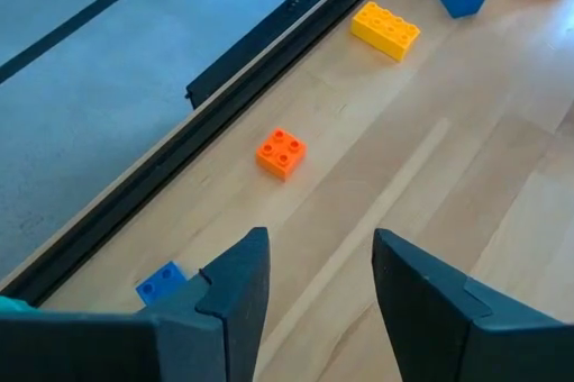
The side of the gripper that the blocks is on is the left.
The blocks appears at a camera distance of 31.2cm.
